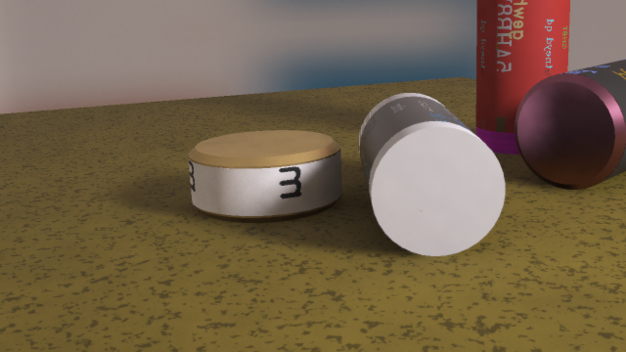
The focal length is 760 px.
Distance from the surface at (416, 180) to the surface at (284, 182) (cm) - 8.5 centimetres
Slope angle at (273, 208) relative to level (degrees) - 90 deg
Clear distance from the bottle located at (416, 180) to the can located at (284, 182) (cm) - 1.0 centimetres
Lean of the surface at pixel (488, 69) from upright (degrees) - 0 deg
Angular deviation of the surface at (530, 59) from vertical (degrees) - 0 deg
